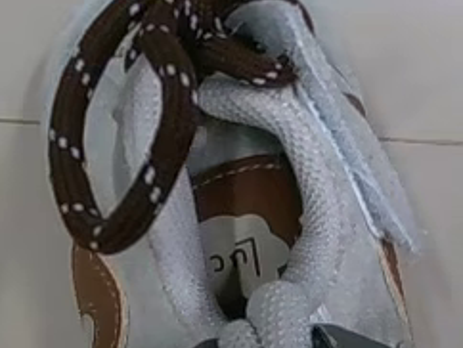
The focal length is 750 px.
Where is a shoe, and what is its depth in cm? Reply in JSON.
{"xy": [259, 226], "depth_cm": 11.5}
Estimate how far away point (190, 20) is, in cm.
11.4
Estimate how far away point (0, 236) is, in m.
0.178
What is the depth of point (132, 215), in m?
0.107
